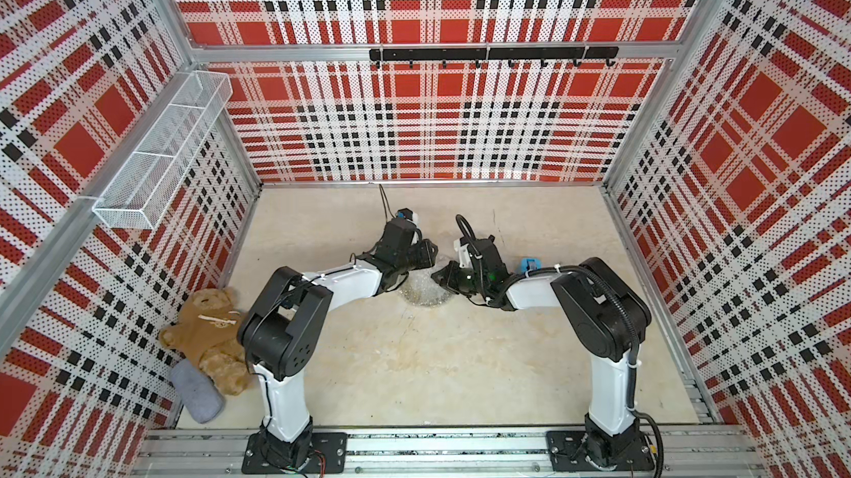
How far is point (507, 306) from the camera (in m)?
0.759
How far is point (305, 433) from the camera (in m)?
0.663
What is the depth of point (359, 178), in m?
1.291
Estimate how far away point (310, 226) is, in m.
1.133
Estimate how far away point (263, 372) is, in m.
0.533
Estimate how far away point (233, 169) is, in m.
1.162
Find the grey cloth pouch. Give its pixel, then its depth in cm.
(199, 393), 80.3 cm
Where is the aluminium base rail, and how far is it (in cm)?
(197, 471), 73.3 cm
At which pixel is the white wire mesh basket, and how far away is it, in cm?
(137, 198), 69.4 cm
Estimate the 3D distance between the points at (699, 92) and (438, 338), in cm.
85.6
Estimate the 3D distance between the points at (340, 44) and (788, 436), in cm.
121.3
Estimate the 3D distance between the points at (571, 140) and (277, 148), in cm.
91.7
